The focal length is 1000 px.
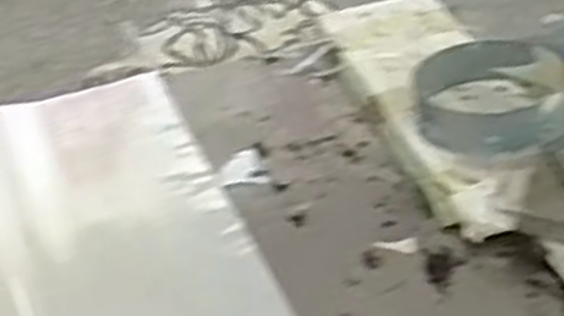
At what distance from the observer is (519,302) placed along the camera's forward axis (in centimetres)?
106.9

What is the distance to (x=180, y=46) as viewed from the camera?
1669 millimetres

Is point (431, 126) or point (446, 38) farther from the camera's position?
point (446, 38)

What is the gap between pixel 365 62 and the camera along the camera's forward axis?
1.372m

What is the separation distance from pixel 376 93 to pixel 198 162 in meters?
0.258

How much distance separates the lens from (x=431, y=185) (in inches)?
46.93

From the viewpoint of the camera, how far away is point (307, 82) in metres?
1.396

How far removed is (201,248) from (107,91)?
0.327 m

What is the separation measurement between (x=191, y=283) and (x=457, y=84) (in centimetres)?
47.6

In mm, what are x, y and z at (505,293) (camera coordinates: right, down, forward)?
(236, 144, 1081)

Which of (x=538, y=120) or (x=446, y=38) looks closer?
(x=538, y=120)

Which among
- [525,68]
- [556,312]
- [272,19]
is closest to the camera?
[556,312]

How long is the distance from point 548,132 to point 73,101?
591mm

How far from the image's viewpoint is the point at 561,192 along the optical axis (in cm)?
111.9

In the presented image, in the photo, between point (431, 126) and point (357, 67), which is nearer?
point (431, 126)

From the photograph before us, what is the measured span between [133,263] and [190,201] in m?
0.112

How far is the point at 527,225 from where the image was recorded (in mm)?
1099

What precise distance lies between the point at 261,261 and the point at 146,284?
0.127m

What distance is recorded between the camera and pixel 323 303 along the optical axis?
1.044 meters

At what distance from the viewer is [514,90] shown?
1334 millimetres

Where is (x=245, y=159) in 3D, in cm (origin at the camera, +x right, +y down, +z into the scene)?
(-4.6, 0.2, 124.0)

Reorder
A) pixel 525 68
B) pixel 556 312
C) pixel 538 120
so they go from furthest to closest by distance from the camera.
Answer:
pixel 525 68 > pixel 538 120 > pixel 556 312

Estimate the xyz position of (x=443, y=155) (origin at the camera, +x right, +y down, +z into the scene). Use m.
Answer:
(0.191, -0.003, 1.214)
